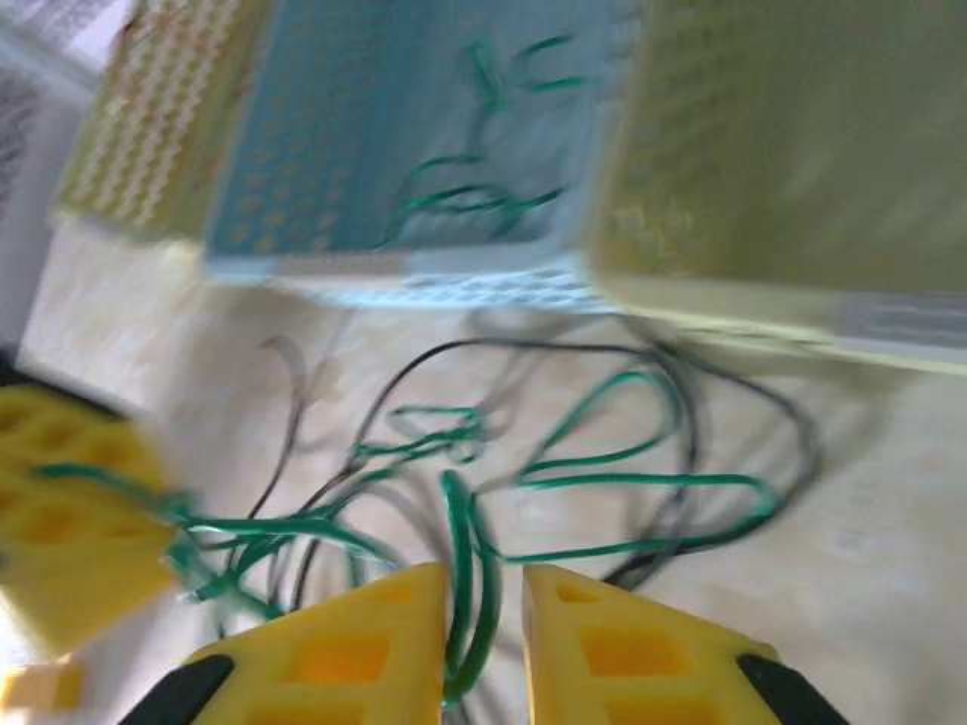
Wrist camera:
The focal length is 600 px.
[request] Relative to the gripper, how far over to the left or right is the yellow basket at (787, 165)?
1. left 11.3 centimeters
2. right 11.3 centimeters
[reply] 2.
[request] Would moving the gripper 30 centimeters in its pointing direction leave it still before the yellow basket at (787, 165)?
1. Yes
2. No
[reply] 2.
[request] on the wrist cam picture how far up or down is the yellow basket at (787, 165) from where the fingers aim
1. down 4.5 centimeters
2. up 4.5 centimeters
[reply] 2.
